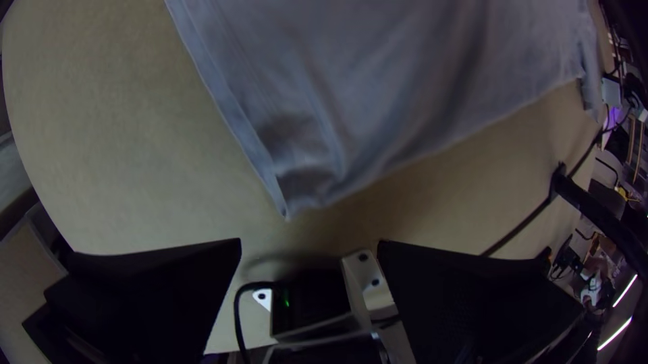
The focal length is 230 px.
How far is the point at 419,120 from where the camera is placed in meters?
0.137

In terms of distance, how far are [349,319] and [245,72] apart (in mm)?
168

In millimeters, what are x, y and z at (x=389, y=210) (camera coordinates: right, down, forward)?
(60, 19, 166)

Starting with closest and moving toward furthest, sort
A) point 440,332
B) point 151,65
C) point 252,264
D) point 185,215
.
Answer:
1. point 440,332
2. point 151,65
3. point 185,215
4. point 252,264

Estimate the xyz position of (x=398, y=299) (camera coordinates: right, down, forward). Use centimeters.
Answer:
(3.7, 4.8, 8.4)

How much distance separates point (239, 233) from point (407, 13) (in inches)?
7.50

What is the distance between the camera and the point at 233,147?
0.451ft

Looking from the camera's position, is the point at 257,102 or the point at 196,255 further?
the point at 257,102

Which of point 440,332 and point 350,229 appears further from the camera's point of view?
point 350,229

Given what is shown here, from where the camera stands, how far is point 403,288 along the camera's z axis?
0.266 feet

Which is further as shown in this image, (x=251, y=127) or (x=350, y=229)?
(x=350, y=229)

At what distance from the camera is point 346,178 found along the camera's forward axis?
0.152 meters

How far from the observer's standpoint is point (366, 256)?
0.178 meters

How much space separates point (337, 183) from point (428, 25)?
0.125m

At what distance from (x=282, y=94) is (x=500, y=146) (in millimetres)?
184

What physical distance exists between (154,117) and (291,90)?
90mm

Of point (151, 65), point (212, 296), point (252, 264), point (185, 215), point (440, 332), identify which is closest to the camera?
point (440, 332)

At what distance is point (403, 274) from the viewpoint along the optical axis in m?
0.082

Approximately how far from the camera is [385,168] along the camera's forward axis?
15.1 centimetres

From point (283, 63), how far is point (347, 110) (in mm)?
47

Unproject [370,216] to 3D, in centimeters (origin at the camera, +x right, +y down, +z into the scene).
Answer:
(4.5, 2.4, 16.7)

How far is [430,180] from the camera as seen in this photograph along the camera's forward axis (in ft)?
0.520

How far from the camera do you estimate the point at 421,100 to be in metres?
0.131
